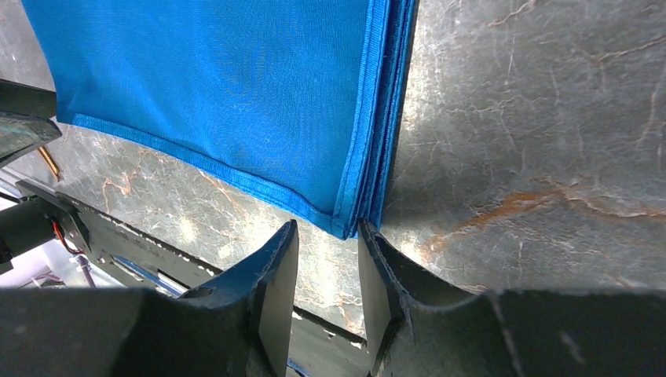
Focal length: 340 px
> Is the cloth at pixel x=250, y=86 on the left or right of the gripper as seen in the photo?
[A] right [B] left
B
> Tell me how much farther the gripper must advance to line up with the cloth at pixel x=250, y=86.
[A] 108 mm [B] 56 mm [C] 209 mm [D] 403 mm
B
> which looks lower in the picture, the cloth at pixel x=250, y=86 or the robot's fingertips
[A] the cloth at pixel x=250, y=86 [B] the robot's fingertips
B
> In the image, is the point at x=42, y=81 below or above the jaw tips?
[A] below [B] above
B
